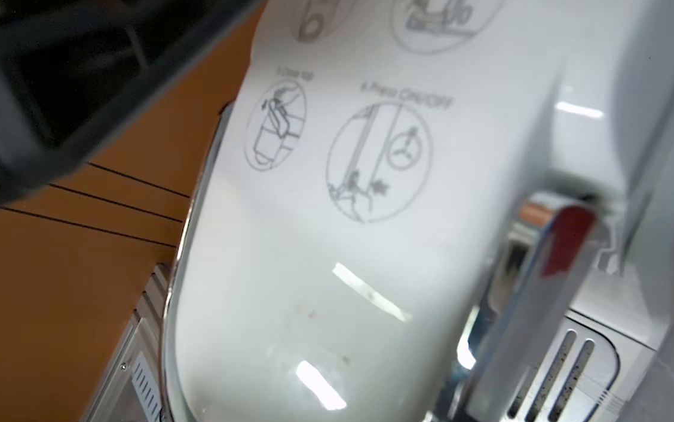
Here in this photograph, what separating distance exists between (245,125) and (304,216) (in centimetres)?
3.6

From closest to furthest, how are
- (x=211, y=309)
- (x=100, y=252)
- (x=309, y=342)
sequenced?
(x=309, y=342) < (x=211, y=309) < (x=100, y=252)

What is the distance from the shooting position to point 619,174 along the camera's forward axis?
0.250 feet

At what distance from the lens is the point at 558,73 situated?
69mm

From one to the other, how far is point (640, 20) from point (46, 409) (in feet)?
2.358

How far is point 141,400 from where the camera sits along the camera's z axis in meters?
0.494

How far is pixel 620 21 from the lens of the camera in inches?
2.58

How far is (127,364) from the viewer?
53.5 cm

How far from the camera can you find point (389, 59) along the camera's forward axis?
0.086m

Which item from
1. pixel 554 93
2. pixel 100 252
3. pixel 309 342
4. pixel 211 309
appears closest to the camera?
pixel 554 93

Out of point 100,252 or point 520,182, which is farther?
point 100,252

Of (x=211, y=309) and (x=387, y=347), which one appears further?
(x=211, y=309)

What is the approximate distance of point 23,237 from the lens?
425 mm

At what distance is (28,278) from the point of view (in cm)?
44.8

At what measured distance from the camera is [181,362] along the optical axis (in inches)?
4.83

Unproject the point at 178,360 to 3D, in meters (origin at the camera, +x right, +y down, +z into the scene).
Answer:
(-0.051, 0.044, 0.124)

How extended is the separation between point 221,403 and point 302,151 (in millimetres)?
67

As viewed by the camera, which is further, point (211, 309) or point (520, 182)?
point (211, 309)

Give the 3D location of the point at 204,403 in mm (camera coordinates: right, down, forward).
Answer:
(-38, 51, 112)

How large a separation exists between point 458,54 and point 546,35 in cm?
1.4

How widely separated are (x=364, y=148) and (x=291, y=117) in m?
0.025

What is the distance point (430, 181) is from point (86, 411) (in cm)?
69.5

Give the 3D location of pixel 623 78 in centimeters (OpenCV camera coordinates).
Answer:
(4.4, -1.9, 6.7)
